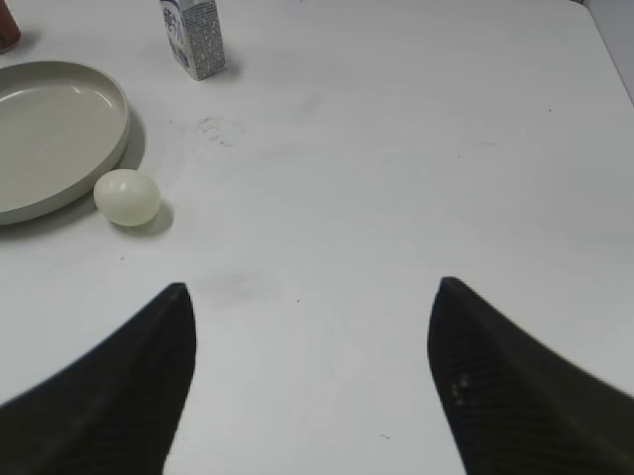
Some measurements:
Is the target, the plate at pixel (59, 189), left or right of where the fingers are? left
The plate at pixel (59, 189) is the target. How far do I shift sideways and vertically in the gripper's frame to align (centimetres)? 20.9 to the left and 7.5 down
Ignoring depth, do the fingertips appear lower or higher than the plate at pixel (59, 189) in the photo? lower
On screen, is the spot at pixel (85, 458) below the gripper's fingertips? yes
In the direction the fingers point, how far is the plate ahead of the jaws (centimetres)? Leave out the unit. 29.3
